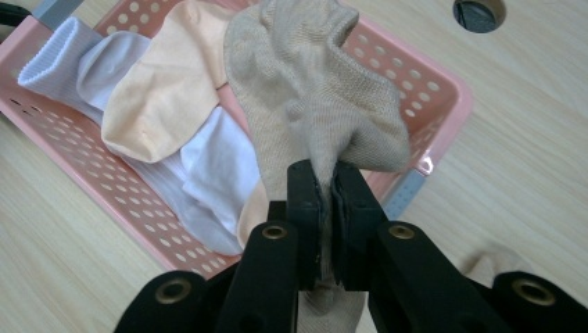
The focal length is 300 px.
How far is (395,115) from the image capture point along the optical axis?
0.122 meters

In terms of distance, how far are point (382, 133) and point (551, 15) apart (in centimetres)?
29.4

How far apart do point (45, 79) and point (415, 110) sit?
0.970ft

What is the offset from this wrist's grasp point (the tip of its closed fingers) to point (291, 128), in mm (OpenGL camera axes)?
(-10, 23, -18)

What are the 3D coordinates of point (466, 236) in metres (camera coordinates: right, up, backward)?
(0.147, -0.060, -0.254)

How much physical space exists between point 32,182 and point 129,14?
7.33 inches

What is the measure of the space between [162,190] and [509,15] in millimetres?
363

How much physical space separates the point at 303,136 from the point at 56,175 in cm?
28.8

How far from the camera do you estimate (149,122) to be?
0.871 feet

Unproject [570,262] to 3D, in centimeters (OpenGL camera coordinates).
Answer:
(22.7, -7.9, -24.5)

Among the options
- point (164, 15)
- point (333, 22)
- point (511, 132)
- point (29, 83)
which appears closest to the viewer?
point (333, 22)

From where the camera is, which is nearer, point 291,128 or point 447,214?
point 291,128

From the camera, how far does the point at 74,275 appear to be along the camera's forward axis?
0.270m

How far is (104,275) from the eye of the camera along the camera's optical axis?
268mm

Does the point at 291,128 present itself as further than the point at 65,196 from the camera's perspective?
No

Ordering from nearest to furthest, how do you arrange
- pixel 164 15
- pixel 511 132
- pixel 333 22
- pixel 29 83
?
pixel 333 22
pixel 29 83
pixel 511 132
pixel 164 15

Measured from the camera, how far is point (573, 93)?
0.269 m

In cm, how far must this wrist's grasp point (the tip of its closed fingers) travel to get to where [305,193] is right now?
2.8

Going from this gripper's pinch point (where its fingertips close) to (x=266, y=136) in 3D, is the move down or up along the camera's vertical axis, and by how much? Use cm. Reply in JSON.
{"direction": "up", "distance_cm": 2.0}

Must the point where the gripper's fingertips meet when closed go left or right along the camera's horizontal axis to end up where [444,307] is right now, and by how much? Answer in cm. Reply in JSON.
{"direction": "right", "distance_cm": 1.6}

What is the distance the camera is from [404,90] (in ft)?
0.763

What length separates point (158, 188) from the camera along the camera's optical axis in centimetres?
27.0

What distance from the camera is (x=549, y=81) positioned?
0.894ft

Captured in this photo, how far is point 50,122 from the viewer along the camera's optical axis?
0.786 feet

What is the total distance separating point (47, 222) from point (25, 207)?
0.094ft

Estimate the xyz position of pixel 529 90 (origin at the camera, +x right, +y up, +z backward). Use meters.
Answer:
(0.214, 0.068, -0.272)

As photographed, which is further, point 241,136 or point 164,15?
point 164,15
